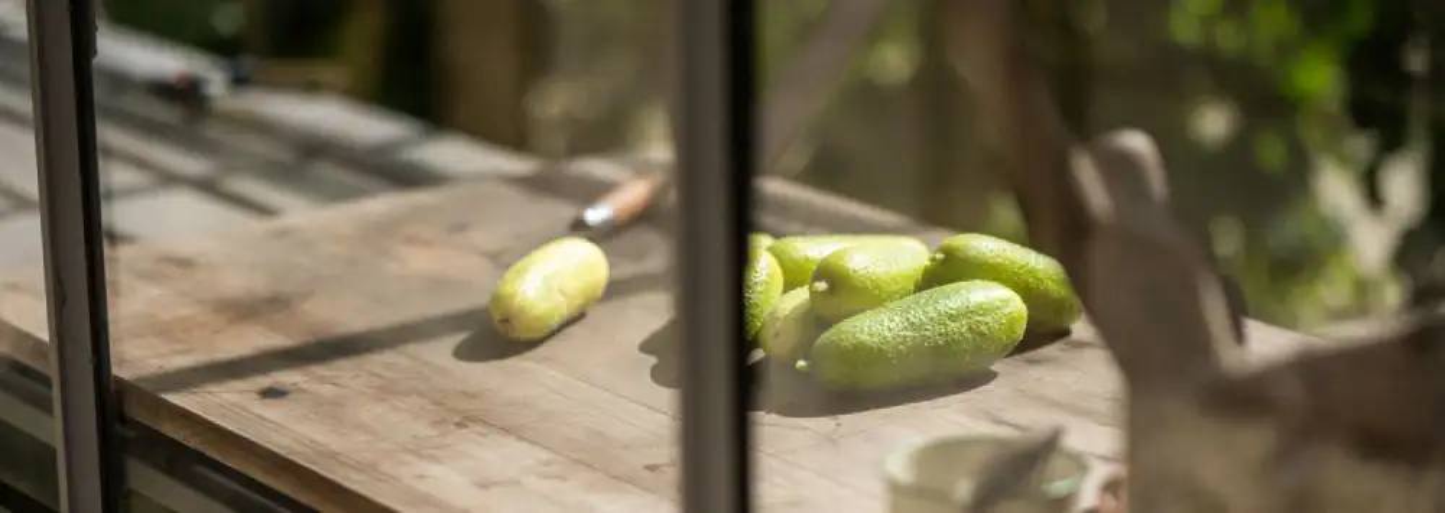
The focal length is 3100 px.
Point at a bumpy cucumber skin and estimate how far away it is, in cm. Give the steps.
Position in the image: (921, 338)
Endpoints: (811, 367), (1028, 312)
Apparent size = sqrt((1028 - 811)^2 + (367 - 312)^2) = 224 px
Actual size: about 11.5 cm
Distance from the camera = focal length * actual size / apparent size = 3100 * 11.5 / 224 = 159.2 cm
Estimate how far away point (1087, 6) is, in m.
1.285
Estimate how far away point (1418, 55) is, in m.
1.204
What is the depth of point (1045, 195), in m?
1.327
